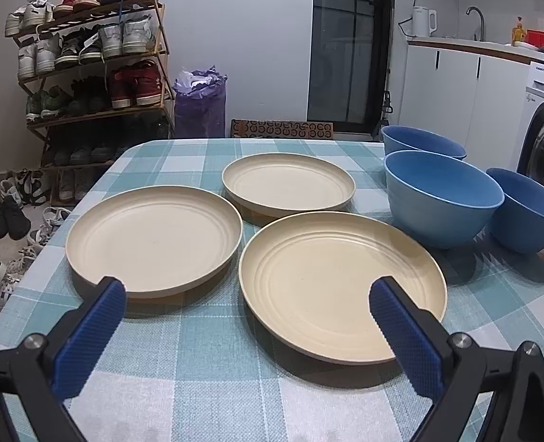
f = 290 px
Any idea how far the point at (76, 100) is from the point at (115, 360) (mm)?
Measured point to point, the point at (76, 100) and the point at (115, 360) are 1130 mm apart.
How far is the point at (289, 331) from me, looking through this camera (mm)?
From the viewpoint of this photo, the point at (289, 331) is 221 mm away.
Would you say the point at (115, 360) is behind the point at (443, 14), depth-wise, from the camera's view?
No.
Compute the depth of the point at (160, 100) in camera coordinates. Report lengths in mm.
The distance between the lens and the point at (160, 100) is 988 mm.
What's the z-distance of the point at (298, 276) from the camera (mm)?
From the viewpoint of this photo, the point at (298, 276) is 278 mm away.
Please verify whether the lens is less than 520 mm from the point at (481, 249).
Yes.
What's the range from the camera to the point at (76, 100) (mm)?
From where the picture was taken, the point at (76, 100) is about 895 mm away.
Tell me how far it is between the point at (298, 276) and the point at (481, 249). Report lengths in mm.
As the crow flies, the point at (298, 276) to the point at (481, 249) is 275 mm.
